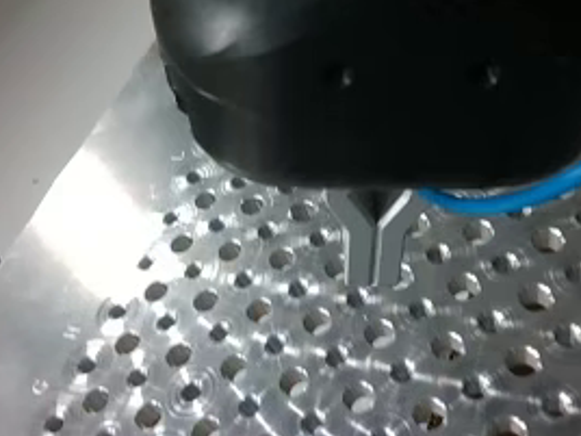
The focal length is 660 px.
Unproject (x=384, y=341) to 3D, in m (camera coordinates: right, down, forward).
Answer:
(0.027, 0.036, 0.189)

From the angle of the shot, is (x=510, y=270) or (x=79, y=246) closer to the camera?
(x=510, y=270)

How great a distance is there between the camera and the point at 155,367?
207mm

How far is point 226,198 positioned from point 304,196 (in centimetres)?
3.0

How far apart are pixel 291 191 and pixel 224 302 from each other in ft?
0.157

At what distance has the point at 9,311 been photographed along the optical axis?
0.786 feet

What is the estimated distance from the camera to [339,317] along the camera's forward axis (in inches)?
7.78

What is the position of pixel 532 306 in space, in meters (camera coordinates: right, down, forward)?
(0.068, 0.025, 0.182)

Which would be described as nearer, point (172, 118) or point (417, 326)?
point (417, 326)

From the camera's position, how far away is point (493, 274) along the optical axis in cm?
19.0

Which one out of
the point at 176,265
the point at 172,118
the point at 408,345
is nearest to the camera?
the point at 408,345

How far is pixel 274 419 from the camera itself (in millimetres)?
185

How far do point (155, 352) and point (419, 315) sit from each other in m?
0.084

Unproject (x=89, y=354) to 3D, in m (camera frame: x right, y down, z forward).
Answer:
(-0.065, 0.044, 0.217)

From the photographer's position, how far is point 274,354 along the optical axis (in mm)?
197

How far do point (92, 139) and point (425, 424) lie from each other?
7.36 inches

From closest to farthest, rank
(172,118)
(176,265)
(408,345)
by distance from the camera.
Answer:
(408,345), (176,265), (172,118)

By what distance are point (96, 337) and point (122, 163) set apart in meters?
0.079

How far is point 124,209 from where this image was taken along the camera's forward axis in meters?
0.254

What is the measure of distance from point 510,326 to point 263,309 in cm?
7.5

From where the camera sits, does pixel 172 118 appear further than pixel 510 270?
Yes

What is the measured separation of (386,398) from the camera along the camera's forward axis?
0.586ft

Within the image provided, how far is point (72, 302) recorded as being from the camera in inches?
9.18
